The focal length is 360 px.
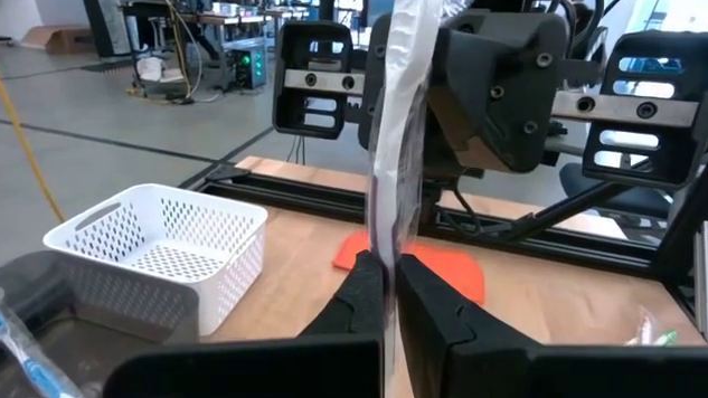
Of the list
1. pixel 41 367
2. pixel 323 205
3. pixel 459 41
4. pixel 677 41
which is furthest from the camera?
pixel 323 205

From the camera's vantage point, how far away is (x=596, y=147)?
0.487 ft

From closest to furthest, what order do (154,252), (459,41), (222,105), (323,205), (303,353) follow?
1. (303,353)
2. (459,41)
3. (154,252)
4. (323,205)
5. (222,105)

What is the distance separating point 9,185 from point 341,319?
3.04 metres

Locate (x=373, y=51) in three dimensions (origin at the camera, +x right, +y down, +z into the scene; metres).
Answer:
(0.008, -0.061, 0.152)

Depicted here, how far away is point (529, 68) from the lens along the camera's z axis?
0.13m

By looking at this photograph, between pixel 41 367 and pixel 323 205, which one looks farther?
pixel 323 205

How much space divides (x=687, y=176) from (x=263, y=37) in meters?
5.56

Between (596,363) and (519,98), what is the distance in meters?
0.12

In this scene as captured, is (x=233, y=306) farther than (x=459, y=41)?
Yes

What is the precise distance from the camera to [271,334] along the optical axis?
1.257ft

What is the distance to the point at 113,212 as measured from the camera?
439 mm

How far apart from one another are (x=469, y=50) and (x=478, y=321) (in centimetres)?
7.4

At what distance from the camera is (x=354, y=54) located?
17.8 cm

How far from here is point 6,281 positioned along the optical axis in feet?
1.09

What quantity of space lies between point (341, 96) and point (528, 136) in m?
0.09

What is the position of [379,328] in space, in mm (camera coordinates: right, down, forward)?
(5, 23, 63)

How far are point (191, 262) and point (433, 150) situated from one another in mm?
410

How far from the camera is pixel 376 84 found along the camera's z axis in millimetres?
152

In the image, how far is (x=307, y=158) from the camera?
2876 mm

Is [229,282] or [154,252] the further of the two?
[154,252]

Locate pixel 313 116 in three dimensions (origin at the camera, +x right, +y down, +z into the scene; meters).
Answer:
(-0.021, -0.043, 0.190)

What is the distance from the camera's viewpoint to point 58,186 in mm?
2277
